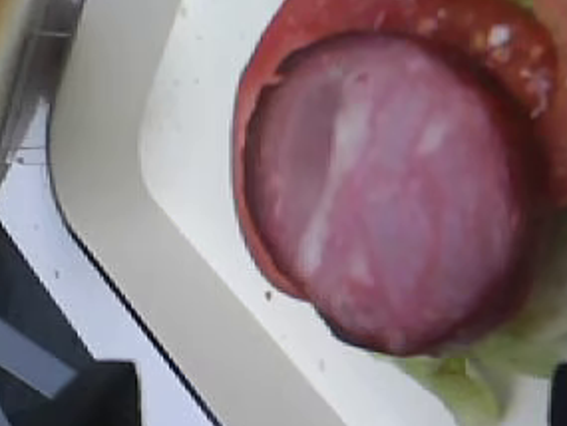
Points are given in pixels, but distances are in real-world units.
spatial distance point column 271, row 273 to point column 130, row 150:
10.8 centimetres
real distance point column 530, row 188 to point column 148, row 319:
13.2 centimetres
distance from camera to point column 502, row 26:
16.2 centimetres
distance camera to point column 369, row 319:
16.4 centimetres
